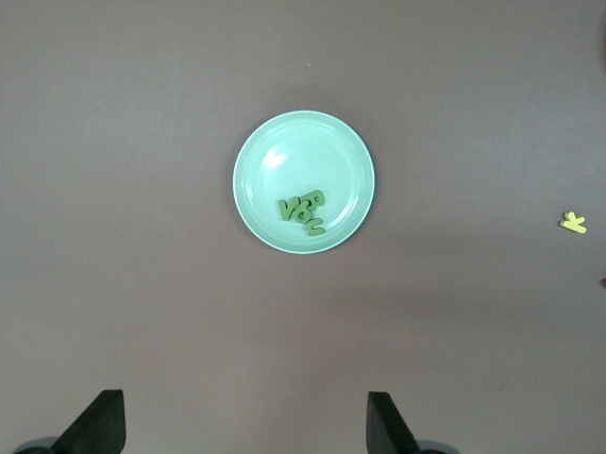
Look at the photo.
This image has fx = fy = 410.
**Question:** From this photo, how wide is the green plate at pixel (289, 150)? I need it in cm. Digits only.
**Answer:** 19.9

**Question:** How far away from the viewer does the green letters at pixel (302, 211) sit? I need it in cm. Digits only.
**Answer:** 60.2

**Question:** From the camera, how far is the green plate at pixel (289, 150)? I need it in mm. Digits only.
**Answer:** 595

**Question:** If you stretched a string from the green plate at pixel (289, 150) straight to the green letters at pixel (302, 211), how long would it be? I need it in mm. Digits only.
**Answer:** 89

